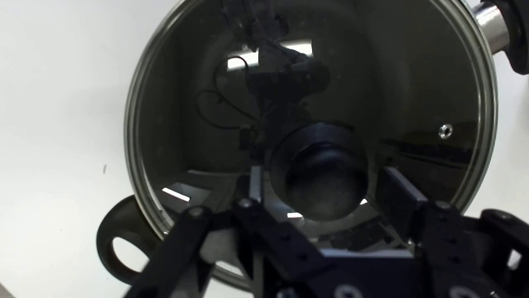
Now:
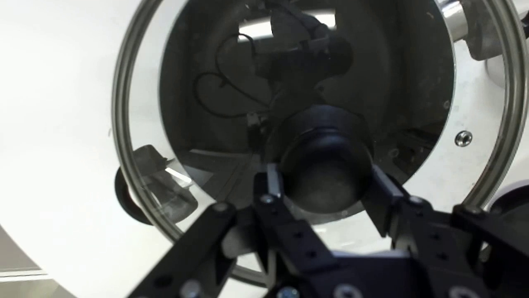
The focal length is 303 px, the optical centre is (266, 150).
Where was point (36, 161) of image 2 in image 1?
[21, 202]
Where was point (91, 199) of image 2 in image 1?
[82, 240]
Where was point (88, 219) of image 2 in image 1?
[80, 262]
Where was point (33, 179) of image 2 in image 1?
[18, 221]
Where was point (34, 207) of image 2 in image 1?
[21, 250]
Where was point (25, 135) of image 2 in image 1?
[7, 175]
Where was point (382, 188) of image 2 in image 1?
on the gripper
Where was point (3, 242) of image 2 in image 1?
hidden
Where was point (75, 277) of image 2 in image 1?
out of view
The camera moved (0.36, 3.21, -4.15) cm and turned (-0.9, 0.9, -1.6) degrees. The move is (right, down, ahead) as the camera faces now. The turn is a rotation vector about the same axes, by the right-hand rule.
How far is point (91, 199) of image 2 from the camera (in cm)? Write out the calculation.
In image 1: (82, 240)
Lens distortion: small
Corrected for the turn = (82, 240) rotated by (0.9, -0.9, 1.6) degrees = (74, 230)
Shift in y = 230 − 199 = 31 px
Pixels from centre = 230 − 150 = 80 px
Depth = (focal length × move down − pixels from centre × move ahead) / shift = (303 × 3.21 − 80 × (-4.15)) / 31 = (972.63 − (-332)) / 31 = 1304.63 / 31 = 42.1 cm
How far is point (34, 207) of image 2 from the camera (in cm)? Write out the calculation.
In image 1: (21, 250)
Lens distortion: small
Corrected for the turn = (21, 250) rotated by (0.9, -0.9, 1.6) degrees = (12, 239)
Shift in y = 239 − 207 = 32 px
Pixels from centre = 239 − 150 = 89 px
Depth = (focal length × move down − pixels from centre × move ahead) / shift = (303 × 3.21 − 89 × (-4.15)) / 32 = (972.63 − (-369.35)) / 32 = 1341.98 / 32 = 41.9 cm
